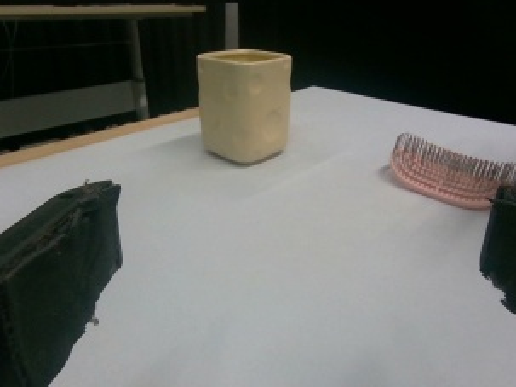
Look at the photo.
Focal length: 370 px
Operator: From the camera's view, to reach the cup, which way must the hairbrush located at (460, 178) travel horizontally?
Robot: Left.
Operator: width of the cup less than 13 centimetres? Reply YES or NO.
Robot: YES.
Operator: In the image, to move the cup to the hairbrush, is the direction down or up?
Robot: Down.
